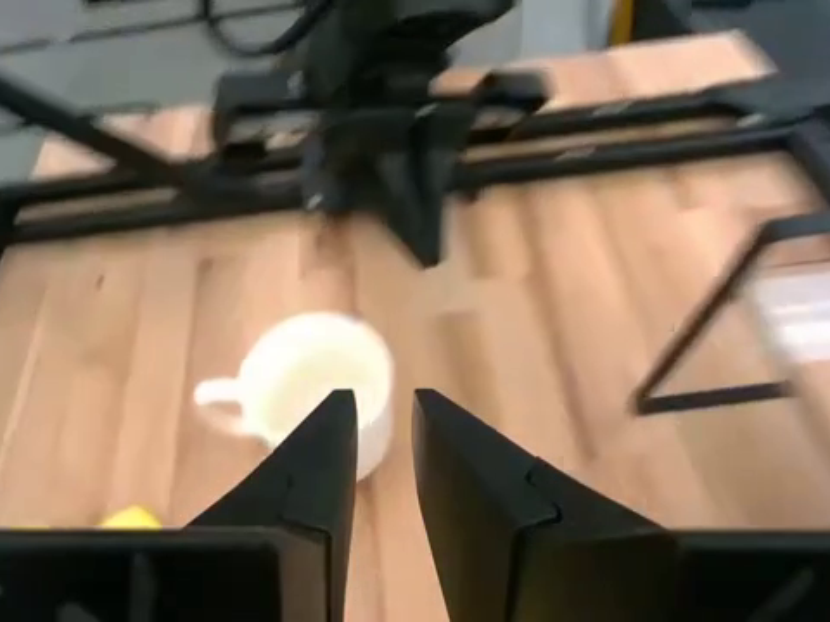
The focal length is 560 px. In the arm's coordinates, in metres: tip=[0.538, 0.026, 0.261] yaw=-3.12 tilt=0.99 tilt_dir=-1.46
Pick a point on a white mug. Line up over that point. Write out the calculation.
White mug: pixel (317, 355)
Spot straight below the gripper: (417, 612)
Gap right in the image ≈ -0.046 m
Gap up in the image ≈ 0.125 m
Image right, in the arm's axes = (cos(yaw), sin(yaw)) = (cos(-3.12), sin(-3.12)) = (-1.000, -0.022)
Image up, in the arm's axes = (-sin(yaw), cos(yaw)) = (0.022, -1.000)
Move = gap right × image right + gap up × image up = -0.046 × (-1.000, -0.022) + 0.125 × (0.022, -1.000) = (0.049, -0.124) m
Target = tip + move = (0.538, 0.026) + (0.049, -0.124) = (0.587, -0.098) m
Length of the move = √(0.049² + (-0.124)²) = 0.133 m
Lined up to begin with (within 0.02 m)? 0.133 ≥ 0.02, so no
